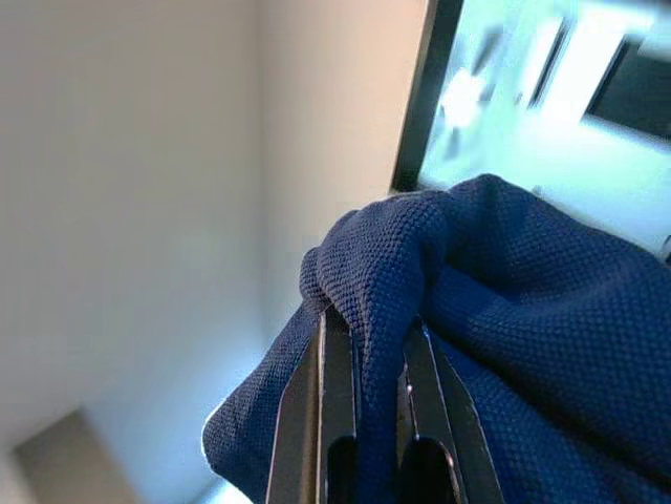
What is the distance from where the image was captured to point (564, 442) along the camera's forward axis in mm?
83

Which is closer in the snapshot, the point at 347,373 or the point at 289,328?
the point at 347,373

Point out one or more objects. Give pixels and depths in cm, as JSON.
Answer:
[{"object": "navy fabric", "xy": [504, 315], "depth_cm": 9.2}]

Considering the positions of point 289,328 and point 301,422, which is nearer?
point 301,422

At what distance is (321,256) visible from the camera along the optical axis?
0.107 m

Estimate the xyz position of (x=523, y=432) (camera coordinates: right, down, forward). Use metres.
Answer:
(0.034, 0.034, 0.080)

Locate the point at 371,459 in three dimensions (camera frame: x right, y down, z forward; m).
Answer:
(0.005, 0.036, 0.074)

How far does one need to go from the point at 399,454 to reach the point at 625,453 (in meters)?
0.046

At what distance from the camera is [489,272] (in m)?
0.112

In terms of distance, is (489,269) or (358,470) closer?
(358,470)

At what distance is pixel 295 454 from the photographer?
0.067 metres

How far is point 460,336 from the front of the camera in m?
0.095

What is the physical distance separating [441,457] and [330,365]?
2.4cm

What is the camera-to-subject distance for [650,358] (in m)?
0.084

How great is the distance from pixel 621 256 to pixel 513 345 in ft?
0.118

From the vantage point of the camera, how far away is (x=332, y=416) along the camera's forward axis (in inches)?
2.76

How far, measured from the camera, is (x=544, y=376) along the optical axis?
83mm
